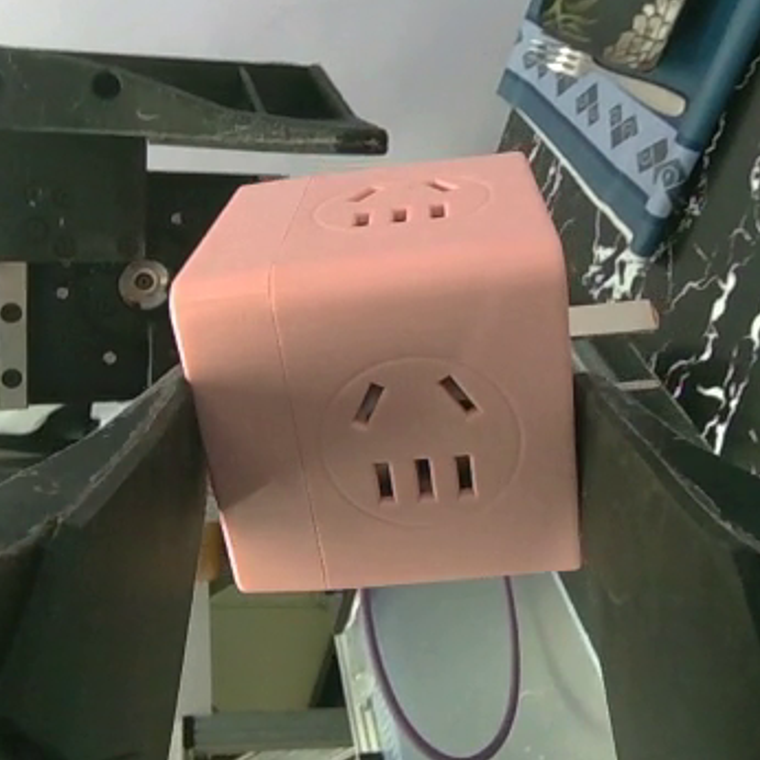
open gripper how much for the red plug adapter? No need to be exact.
Maybe 56 millimetres.

